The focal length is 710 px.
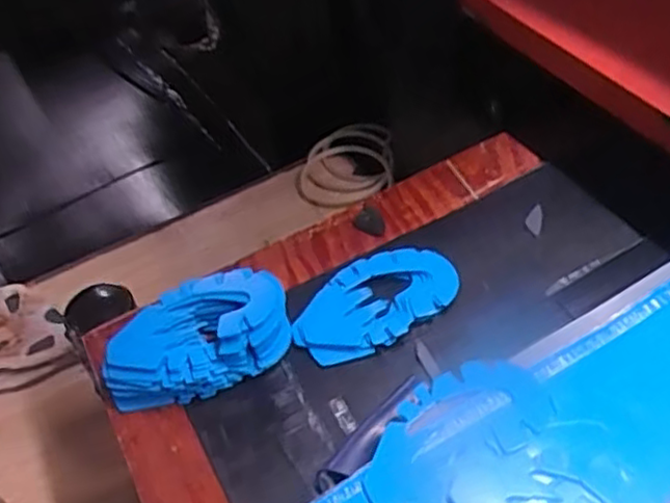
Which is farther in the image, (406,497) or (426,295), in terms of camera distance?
(426,295)

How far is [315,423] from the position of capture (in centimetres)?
49.7

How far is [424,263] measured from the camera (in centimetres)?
57.0

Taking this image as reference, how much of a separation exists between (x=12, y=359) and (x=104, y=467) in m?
0.180

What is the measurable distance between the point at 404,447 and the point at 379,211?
0.252 m

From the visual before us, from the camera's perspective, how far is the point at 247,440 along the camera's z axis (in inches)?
19.59

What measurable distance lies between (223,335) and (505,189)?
291 mm

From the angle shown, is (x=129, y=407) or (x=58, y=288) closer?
(x=129, y=407)

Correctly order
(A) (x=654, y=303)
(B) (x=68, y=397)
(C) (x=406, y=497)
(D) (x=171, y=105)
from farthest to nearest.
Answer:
(D) (x=171, y=105), (B) (x=68, y=397), (A) (x=654, y=303), (C) (x=406, y=497)

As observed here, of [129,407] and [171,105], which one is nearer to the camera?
[129,407]

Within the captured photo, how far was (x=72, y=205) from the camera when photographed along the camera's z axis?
136.6 centimetres

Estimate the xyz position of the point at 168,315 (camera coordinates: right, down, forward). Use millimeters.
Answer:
(-125, 48, 537)

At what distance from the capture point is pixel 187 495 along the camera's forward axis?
1.561ft

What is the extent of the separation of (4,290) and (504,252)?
67.2 centimetres

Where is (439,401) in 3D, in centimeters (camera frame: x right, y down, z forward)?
(6.8, 9.7, 45.6)

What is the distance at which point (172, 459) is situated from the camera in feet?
1.626

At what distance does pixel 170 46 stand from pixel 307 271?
1.285 metres

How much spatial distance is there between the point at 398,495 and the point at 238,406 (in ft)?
0.507

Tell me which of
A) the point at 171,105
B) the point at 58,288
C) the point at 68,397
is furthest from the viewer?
the point at 171,105

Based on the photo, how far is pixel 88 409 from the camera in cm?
83.3

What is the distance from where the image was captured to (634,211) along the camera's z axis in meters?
0.581

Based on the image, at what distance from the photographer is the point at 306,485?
46.8 cm

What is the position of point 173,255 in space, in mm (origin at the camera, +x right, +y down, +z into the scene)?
(-233, 5, 1030)
